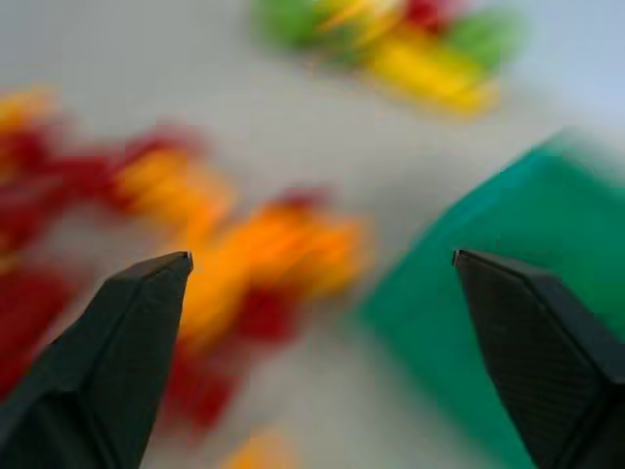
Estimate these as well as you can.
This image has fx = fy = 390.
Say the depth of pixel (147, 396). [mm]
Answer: 72 mm
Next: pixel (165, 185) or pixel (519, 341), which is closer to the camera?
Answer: pixel (519, 341)
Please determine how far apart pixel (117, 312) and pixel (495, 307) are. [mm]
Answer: 74 mm
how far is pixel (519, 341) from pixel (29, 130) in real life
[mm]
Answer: 271 mm
